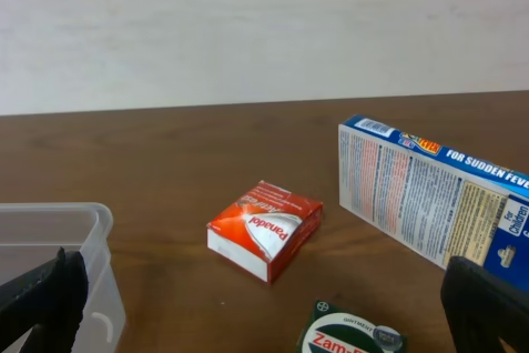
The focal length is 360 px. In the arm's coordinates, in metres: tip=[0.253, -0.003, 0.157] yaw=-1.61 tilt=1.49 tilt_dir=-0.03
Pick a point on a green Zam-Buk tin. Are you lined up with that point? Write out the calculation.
Green Zam-Buk tin: at (349, 334)
Where the gripper would land, going straight down: below the picture
Offset right in the picture: about 0.041 m
Offset up in the picture: about 0.076 m
Picture right, in the arm's axes = (cos(yaw), sin(yaw)) = (cos(-1.61), sin(-1.61)) = (-0.039, -0.999)
Picture up, in the arm's axes = (-sin(yaw), cos(yaw)) = (0.999, -0.039)
Move = offset right * picture right + offset up * picture up = 0.041 * (-0.039, -0.999) + 0.076 * (0.999, -0.039) = (0.074, -0.044) m
Target = tip + move = (0.253, -0.003) + (0.074, -0.044) = (0.327, -0.047) m
Length of the move = sqrt(0.074^2 + (-0.044)^2) = 0.086 m
Lined up (within 0.02 m)? 0.086 >= 0.02, so no
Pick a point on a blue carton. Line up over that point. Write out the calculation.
Blue carton: at (449, 200)
Where the gripper would land, going straight down: below the picture
Offset right in the picture: about 0.128 m
Offset up in the picture: about 0.149 m
Picture right, in the arm's axes = (cos(yaw), sin(yaw)) = (cos(-1.61), sin(-1.61)) = (-0.039, -0.999)
Picture up, in the arm's axes = (-sin(yaw), cos(yaw)) = (0.999, -0.039)
Move = offset right * picture right + offset up * picture up = 0.128 * (-0.039, -0.999) + 0.149 * (0.999, -0.039) = (0.144, -0.134) m
Target = tip + move = (0.253, -0.003) + (0.144, -0.134) = (0.397, -0.137) m
Length of the move = sqrt(0.144^2 + (-0.134)^2) = 0.197 m
Lined up before moving (within 0.02 m)? 0.197 >= 0.02, so no
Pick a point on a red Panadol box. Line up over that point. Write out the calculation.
Red Panadol box: at (266, 229)
Where the gripper would land, going straight down: below the picture
Offset right in the picture: about -0.010 m
Offset up in the picture: about 0.165 m
Picture right, in the arm's axes = (cos(yaw), sin(yaw)) = (cos(-1.61), sin(-1.61)) = (-0.039, -0.999)
Picture up, in the arm's axes = (-sin(yaw), cos(yaw)) = (0.999, -0.039)
Move = offset right * picture right + offset up * picture up = -0.010 * (-0.039, -0.999) + 0.165 * (0.999, -0.039) = (0.165, 0.004) m
Target = tip + move = (0.253, -0.003) + (0.165, 0.004) = (0.418, 0.001) m
Length of the move = sqrt(0.165^2 + 0.004^2) = 0.165 m
Lined up before moving (within 0.02 m)? 0.165 >= 0.02, so no
